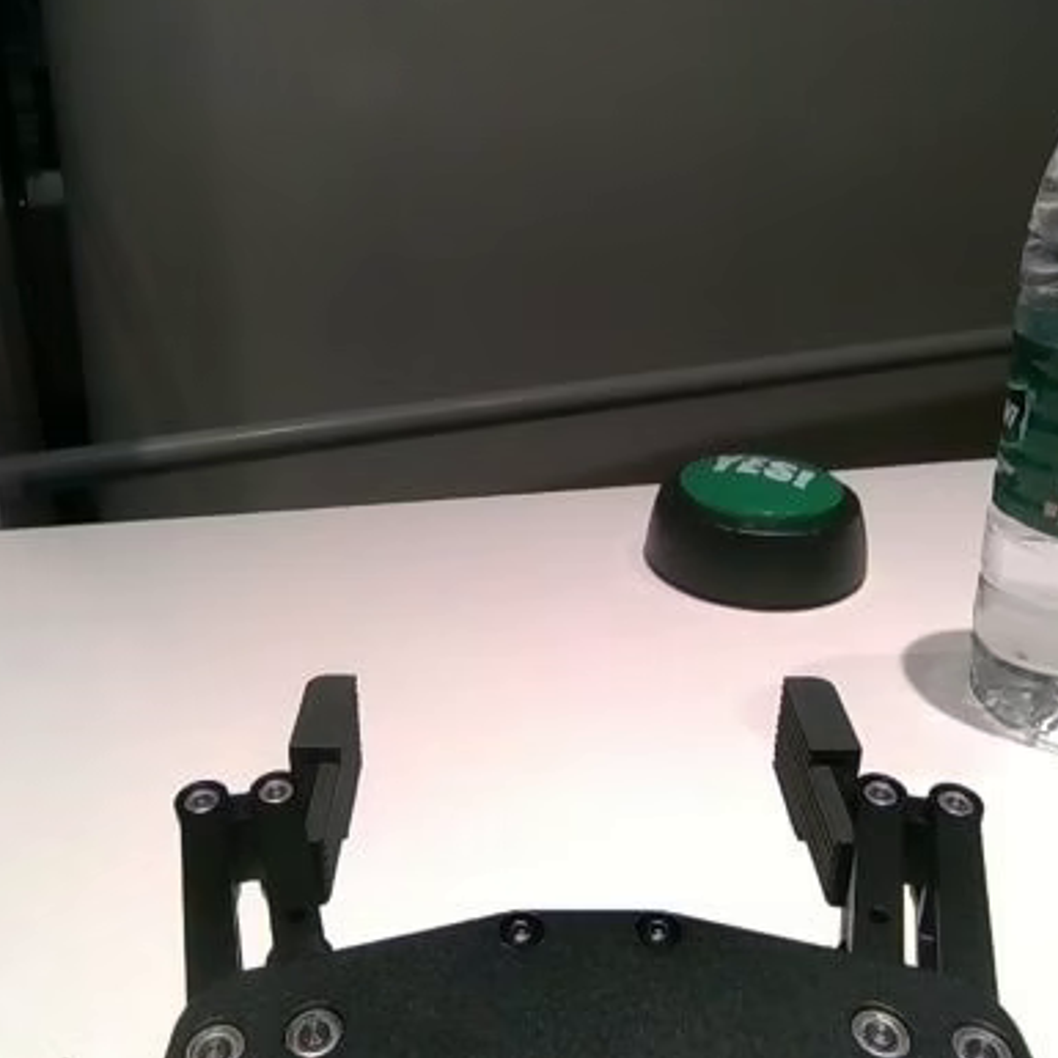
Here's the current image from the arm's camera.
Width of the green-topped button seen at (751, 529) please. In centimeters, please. 8 cm.
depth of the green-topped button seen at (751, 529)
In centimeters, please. 39 cm.
